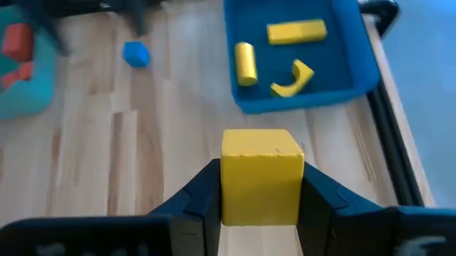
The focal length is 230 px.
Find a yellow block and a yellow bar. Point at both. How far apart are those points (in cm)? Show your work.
Yellow block: at (261, 152), depth ≈ 8.2 cm
Yellow bar: at (244, 53), depth ≈ 35.8 cm
Gap across the image ≈ 12.5 cm
Depth gap = 35.8 - 8.2 = 27.6 cm
Distance = sqrt(gap across the image^2 + depth gap^2) = sqrt(12.5^2 + 27.6^2) = 30.3 cm
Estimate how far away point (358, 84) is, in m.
0.332
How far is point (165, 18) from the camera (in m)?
0.432
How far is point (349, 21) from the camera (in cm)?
34.2
